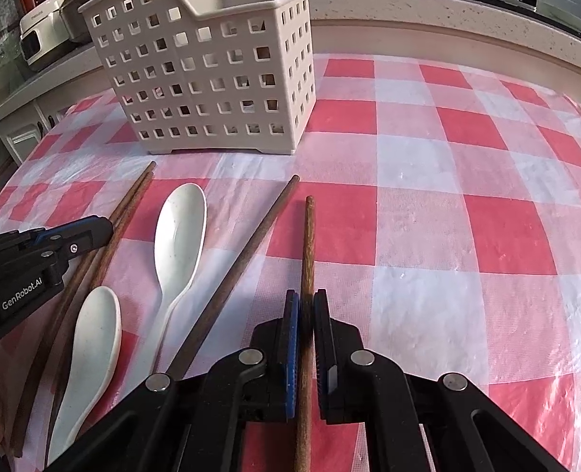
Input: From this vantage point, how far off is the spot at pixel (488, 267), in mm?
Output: 130 millimetres.
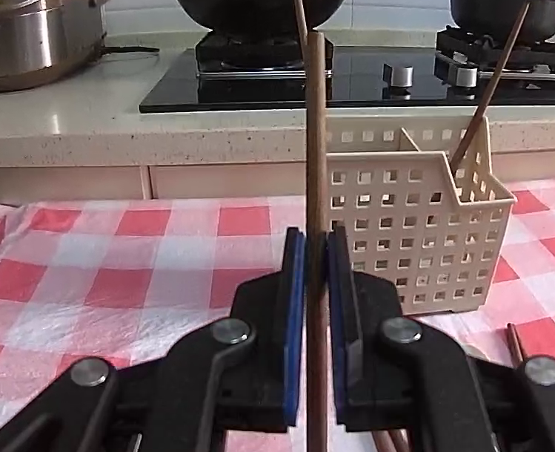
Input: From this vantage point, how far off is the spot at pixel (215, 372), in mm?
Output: 74 millimetres.
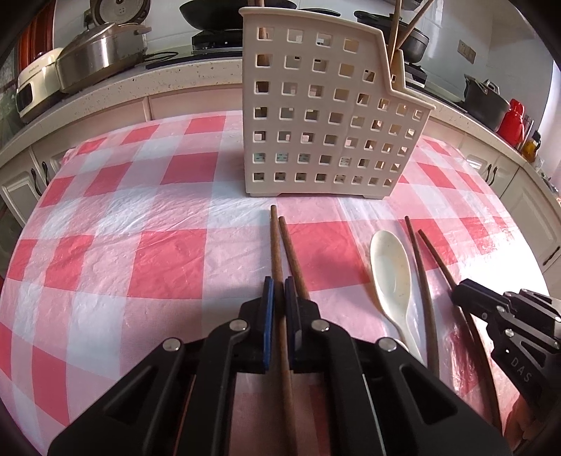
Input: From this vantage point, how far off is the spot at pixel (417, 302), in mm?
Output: 130 millimetres.
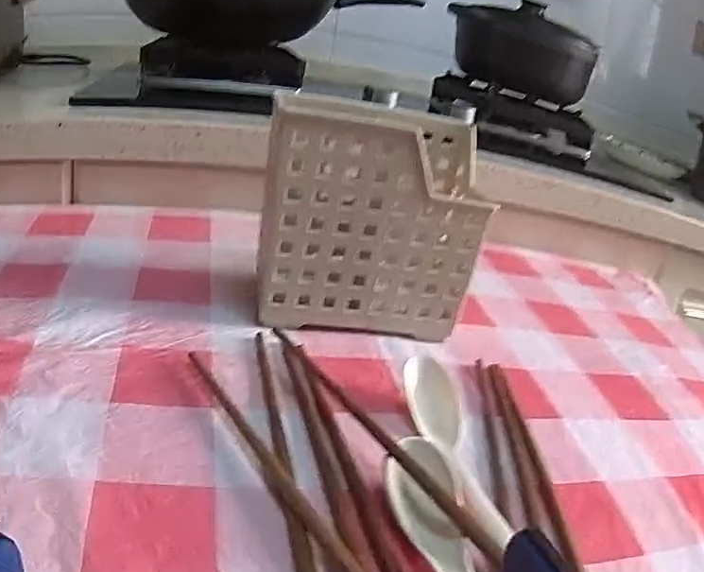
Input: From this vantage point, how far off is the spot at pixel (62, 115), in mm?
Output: 490 millimetres.
